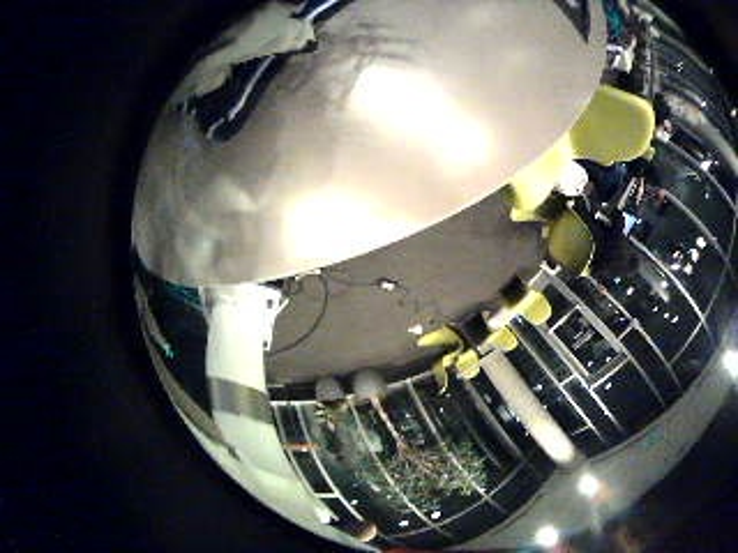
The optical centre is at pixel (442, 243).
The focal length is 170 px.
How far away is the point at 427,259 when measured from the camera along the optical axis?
134.1 cm

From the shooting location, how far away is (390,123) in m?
0.097

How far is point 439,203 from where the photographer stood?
0.516ft

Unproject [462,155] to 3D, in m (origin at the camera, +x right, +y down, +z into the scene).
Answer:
(0.017, -0.075, 0.138)

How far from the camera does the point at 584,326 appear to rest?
14.938 ft

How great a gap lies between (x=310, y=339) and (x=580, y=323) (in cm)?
714.6

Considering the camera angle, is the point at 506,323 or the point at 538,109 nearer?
the point at 538,109

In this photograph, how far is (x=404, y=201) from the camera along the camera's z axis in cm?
13.7

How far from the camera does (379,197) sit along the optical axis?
124 millimetres

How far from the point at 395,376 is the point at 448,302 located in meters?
2.630

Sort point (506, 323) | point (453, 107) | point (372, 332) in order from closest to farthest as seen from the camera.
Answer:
point (453, 107), point (372, 332), point (506, 323)

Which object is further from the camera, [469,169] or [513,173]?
[513,173]

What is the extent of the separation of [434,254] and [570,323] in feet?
20.537

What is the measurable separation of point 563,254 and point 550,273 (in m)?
2.261

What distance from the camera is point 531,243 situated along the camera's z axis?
214.2 centimetres

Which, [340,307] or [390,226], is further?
[340,307]

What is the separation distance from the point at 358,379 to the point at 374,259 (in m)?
2.205

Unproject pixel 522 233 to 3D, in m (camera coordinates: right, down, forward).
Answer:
(0.901, -0.110, 1.857)

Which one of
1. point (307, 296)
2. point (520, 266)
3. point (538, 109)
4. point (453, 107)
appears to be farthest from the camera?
point (520, 266)

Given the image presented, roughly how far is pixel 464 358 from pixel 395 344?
55.48 inches

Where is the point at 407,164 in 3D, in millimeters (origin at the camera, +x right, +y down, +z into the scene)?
(-26, -58, 120)

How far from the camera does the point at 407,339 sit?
2079 millimetres

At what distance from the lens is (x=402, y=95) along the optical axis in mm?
88
